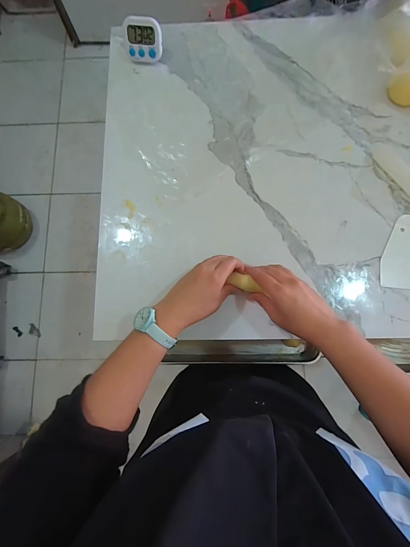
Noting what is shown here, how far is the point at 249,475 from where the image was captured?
17.7cm

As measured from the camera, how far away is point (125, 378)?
327 mm

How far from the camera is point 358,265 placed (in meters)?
0.429

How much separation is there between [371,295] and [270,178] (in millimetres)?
248

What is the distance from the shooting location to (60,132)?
127.8 cm

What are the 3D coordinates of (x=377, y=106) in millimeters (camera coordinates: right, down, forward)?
(297, -288, 465)

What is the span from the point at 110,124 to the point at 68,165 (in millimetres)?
996

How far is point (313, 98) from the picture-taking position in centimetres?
47.8

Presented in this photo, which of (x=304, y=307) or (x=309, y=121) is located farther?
(x=309, y=121)

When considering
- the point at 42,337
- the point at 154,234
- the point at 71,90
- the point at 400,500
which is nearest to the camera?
the point at 400,500

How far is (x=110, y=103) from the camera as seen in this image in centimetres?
49.0

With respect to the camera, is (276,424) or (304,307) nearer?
(276,424)

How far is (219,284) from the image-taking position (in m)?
0.359

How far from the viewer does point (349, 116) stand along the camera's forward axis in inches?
18.50

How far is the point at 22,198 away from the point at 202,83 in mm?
1079

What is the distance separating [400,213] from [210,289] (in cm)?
34.1

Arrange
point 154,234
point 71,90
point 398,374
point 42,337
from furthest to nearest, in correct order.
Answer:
point 71,90
point 42,337
point 154,234
point 398,374

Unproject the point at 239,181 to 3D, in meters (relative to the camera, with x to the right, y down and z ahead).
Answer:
(0.059, -0.158, 0.462)

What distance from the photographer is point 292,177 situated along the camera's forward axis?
46.0 cm

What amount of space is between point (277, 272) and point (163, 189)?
0.796 ft

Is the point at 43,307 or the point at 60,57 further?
the point at 60,57

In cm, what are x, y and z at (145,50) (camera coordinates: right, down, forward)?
(-10.7, -39.9, 48.2)

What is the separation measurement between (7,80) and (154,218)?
1.617m
